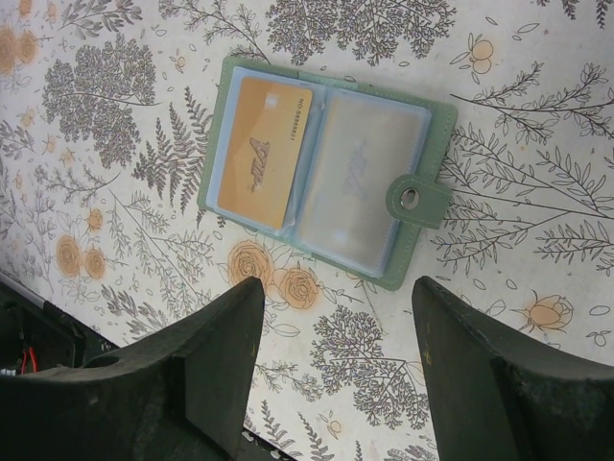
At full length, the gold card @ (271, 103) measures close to 3.3in.
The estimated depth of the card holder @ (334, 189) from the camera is 9.4in.
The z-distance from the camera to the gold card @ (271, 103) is 9.9in.
